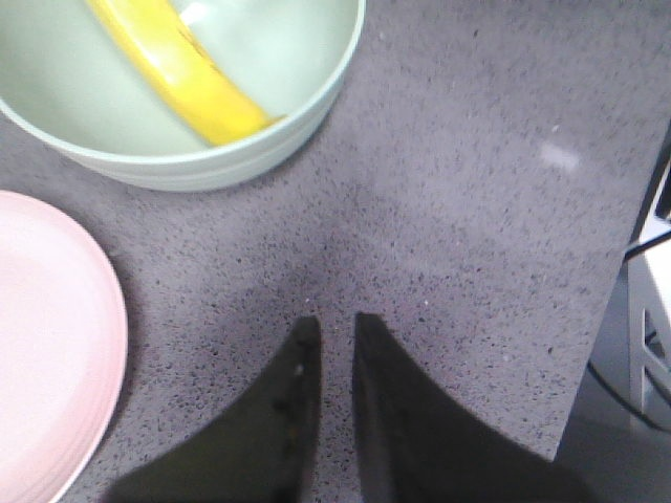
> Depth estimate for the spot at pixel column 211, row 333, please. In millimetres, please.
291 millimetres
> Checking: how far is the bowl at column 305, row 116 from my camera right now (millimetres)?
244 millimetres
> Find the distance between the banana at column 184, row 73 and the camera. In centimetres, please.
30.5 centimetres
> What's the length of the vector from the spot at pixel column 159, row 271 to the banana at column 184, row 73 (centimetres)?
11.7 centimetres
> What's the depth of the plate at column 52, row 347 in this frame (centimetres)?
28.1 centimetres
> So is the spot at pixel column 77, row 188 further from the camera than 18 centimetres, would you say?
yes
